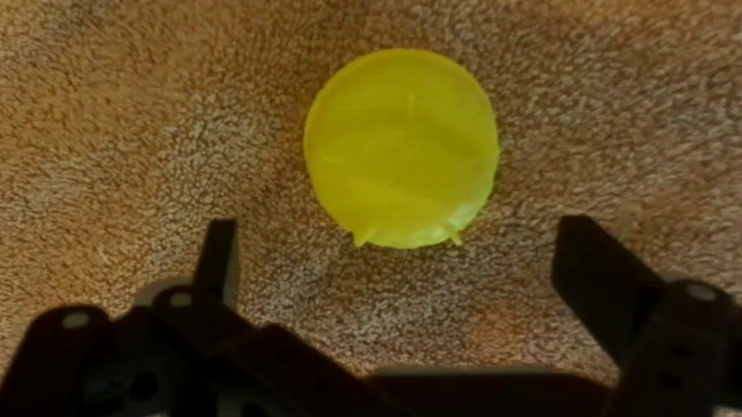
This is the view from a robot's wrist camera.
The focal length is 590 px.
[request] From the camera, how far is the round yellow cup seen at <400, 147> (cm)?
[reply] The distance between the lens and the round yellow cup seen at <400, 147> is 17.1 centimeters.
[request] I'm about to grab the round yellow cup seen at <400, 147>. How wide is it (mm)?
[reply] To grasp the round yellow cup seen at <400, 147>, the gripper must open about 59 millimeters.
